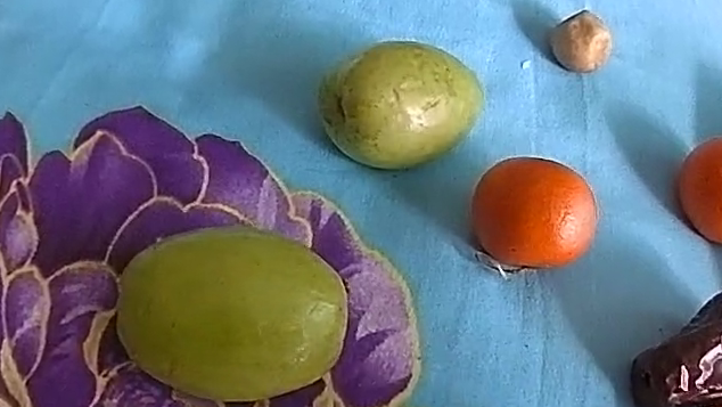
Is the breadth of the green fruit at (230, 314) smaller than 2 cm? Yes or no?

No

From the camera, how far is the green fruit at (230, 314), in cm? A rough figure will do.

14

